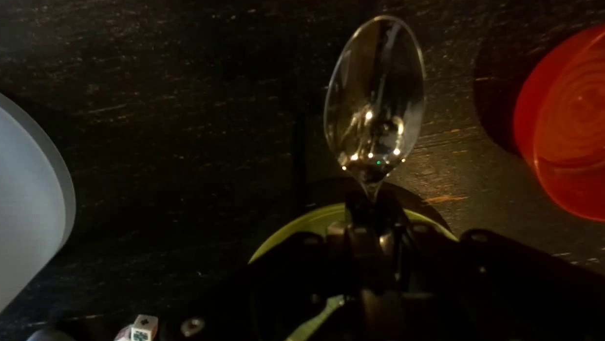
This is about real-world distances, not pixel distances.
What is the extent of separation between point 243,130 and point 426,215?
0.483 ft

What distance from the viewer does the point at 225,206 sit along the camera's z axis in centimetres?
26.6

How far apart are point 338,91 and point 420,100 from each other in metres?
0.035

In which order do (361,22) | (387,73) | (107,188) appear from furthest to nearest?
(107,188)
(361,22)
(387,73)

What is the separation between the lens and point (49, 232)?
25.8 centimetres

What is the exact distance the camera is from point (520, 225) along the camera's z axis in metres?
0.266

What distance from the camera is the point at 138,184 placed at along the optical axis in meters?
0.262

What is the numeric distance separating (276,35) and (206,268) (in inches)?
7.27

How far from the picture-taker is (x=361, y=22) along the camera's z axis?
0.714 feet

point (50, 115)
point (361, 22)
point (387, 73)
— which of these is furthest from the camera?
point (50, 115)

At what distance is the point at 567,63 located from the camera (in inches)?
7.29

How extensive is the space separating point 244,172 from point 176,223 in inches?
2.72

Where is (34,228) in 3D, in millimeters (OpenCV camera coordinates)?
(-181, 39, 243)

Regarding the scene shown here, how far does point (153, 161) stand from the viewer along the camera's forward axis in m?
0.255

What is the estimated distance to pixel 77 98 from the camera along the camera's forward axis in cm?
23.9

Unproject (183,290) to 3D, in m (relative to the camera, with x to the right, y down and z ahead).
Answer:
(-0.098, 0.100, 0.296)

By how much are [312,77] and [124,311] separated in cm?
25.2

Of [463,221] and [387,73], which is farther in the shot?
[463,221]

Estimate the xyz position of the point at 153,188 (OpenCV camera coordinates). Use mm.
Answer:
(-109, 13, 262)

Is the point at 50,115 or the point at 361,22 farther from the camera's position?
the point at 50,115

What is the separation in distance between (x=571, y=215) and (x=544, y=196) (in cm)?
2.8

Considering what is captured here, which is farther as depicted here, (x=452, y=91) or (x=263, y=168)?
(x=263, y=168)

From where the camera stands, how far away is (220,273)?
0.288 meters
